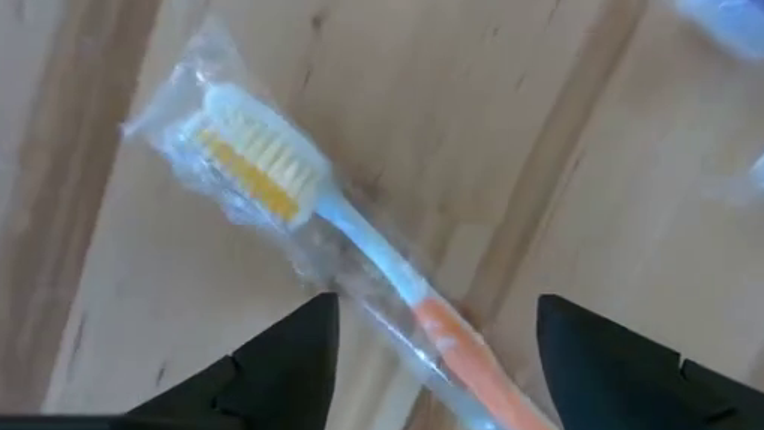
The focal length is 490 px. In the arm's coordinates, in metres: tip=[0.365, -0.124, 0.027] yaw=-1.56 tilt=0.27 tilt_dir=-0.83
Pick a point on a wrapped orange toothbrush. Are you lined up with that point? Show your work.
Wrapped orange toothbrush: at (357, 267)
Going straight down, the gripper lands at: (422, 304)
Offset right in the image ≈ -0.016 m
Offset up in the image ≈ 0.011 m
Image right, in the arm's axes = (cos(yaw), sin(yaw)) = (cos(-1.56), sin(-1.56)) = (0.011, -1.000)
Image up, in the arm's axes = (-sin(yaw), cos(yaw)) = (1.000, 0.011)
Move = offset right × image right + offset up × image up = -0.016 × (0.011, -1.000) + 0.011 × (1.000, 0.011) = (0.011, 0.016) m
New position = tip + move = (0.365, -0.124) + (0.011, 0.016) = (0.376, -0.108) m
Length of the move = √(0.011² + 0.016²) = 0.019 m
Lined up (within 0.02 m)? 0.019 < 0.02, so yes
